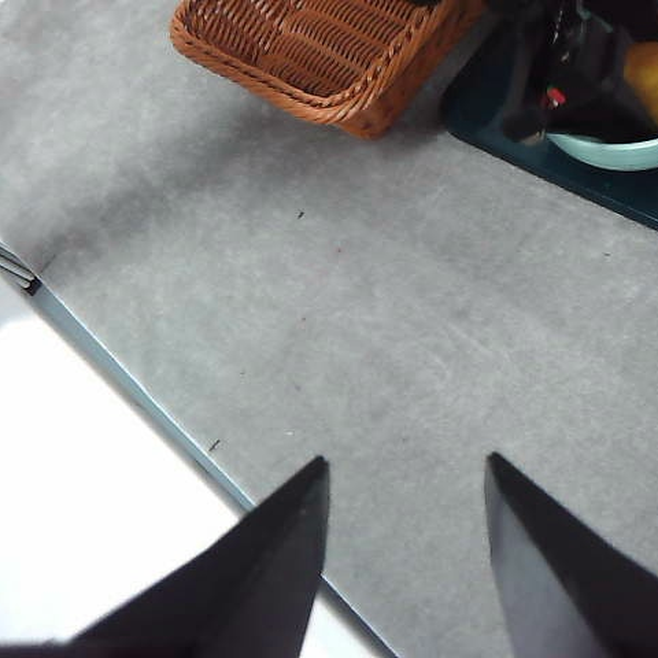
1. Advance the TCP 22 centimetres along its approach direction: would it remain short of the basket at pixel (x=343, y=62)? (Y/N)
Y
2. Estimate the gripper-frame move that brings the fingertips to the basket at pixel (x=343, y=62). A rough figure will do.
left 4 centimetres, then up 9 centimetres, then forward 37 centimetres
